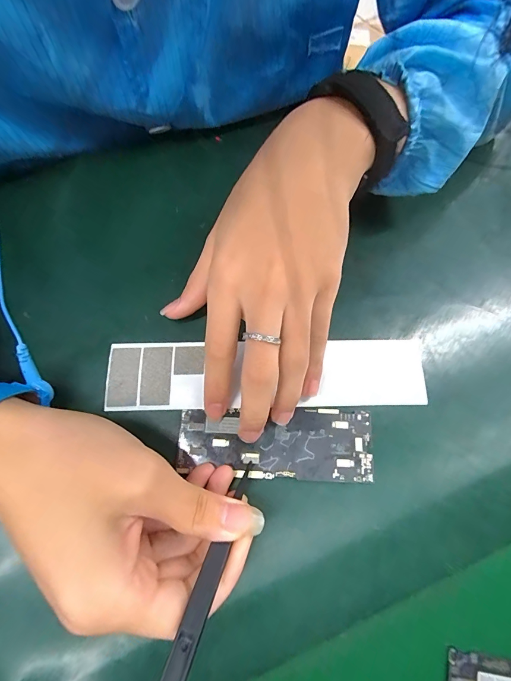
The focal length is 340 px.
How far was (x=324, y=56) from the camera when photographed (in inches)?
10.61

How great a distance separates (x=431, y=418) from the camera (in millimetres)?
232

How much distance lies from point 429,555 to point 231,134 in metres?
0.352

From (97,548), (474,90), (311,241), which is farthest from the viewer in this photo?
(474,90)

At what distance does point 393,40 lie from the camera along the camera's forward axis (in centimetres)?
21.5

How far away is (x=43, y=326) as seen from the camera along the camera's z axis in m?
0.246

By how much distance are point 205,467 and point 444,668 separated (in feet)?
0.581

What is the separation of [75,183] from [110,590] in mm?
304

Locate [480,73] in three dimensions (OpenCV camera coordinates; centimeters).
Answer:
(13.9, -16.5, 21.0)

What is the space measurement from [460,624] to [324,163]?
0.901 ft

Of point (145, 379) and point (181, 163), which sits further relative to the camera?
point (181, 163)

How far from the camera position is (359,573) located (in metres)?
0.200

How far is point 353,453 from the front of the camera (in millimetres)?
220

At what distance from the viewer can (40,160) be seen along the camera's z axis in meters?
0.279

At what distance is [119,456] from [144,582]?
5.3cm

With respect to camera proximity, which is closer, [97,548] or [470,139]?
[97,548]

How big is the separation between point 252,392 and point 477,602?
0.602 feet

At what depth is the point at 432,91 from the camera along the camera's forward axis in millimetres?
204

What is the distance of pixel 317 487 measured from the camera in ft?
0.699

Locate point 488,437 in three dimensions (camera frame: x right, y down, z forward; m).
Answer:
(0.159, 0.066, 0.232)

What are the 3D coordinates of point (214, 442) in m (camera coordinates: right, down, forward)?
(-0.026, 0.066, 0.219)

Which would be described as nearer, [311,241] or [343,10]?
[311,241]

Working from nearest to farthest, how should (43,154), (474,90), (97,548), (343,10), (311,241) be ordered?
(97,548) < (311,241) < (474,90) < (343,10) < (43,154)
